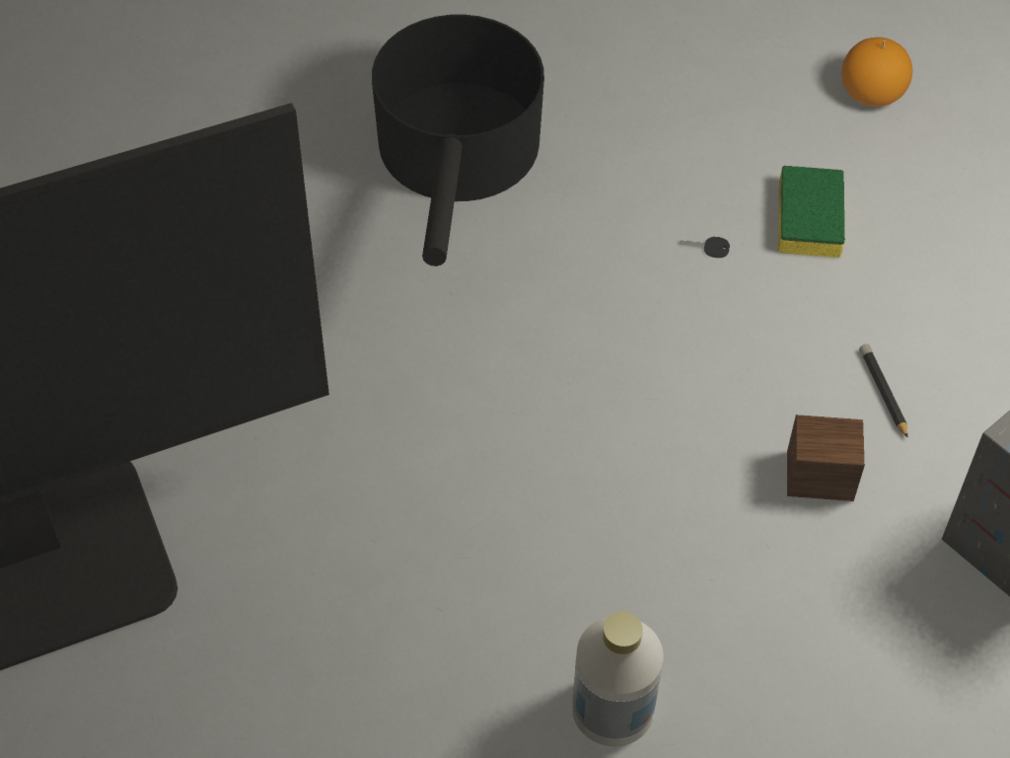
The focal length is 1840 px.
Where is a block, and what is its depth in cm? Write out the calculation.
Position in the image: (825, 458)
Edge pixels: (822, 499), (829, 418)
Apparent span = sqrt((829 - 822)^2 + (499 - 418)^2) = 81 px
True span: about 7.4 cm
Distance = focal length * true span / apparent span = 1840 * 7.4 / 81 = 168.1 cm
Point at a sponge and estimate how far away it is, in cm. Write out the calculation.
Position in the image: (811, 211)
Edge pixels: (779, 210), (843, 212)
Apparent span = sqrt((843 - 779)^2 + (212 - 210)^2) = 64 px
True span: about 6.3 cm
Distance = focal length * true span / apparent span = 1840 * 6.3 / 64 = 181.1 cm
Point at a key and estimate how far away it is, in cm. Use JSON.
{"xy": [710, 246], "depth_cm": 180.7}
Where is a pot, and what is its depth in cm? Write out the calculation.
Position in the image: (457, 98)
Edge pixels: (378, 147), (539, 130)
Apparent span = sqrt((539 - 378)^2 + (147 - 130)^2) = 162 px
True span: about 16.2 cm
Distance = focal length * true span / apparent span = 1840 * 16.2 / 162 = 184.0 cm
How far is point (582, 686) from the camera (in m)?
1.447
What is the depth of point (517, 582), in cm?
158.7
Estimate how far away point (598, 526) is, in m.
1.621
